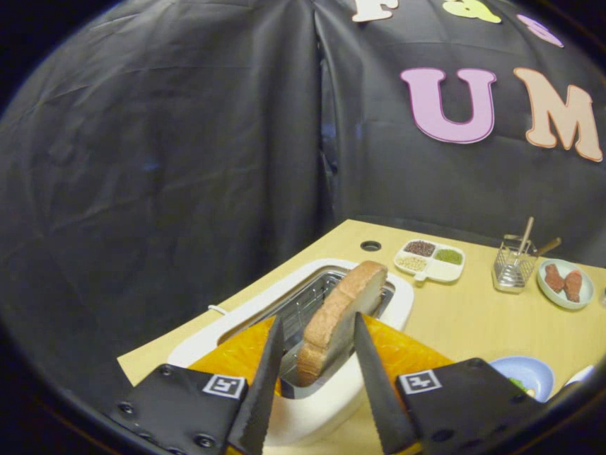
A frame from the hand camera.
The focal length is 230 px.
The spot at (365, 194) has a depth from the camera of 88.3 centimeters.
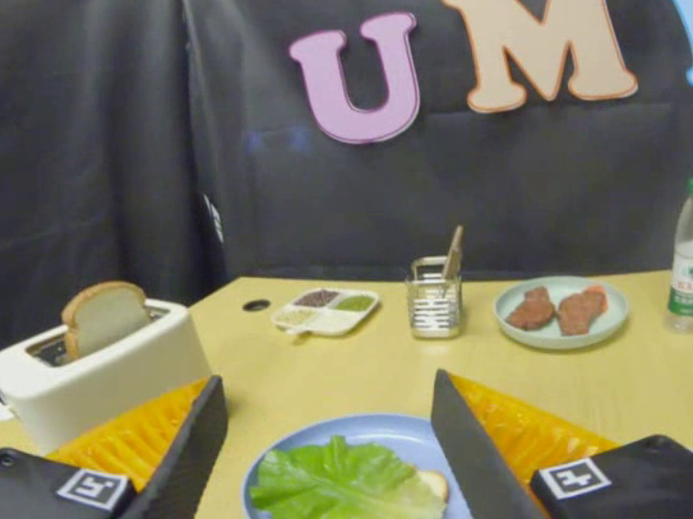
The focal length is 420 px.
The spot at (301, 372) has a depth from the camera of 56.3 centimeters.
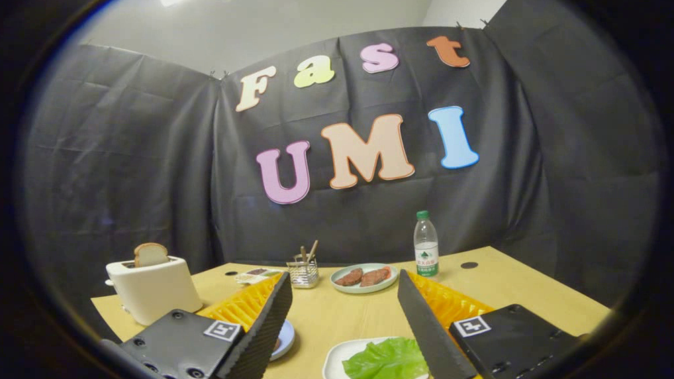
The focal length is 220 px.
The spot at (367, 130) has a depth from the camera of 93.8 centimeters.
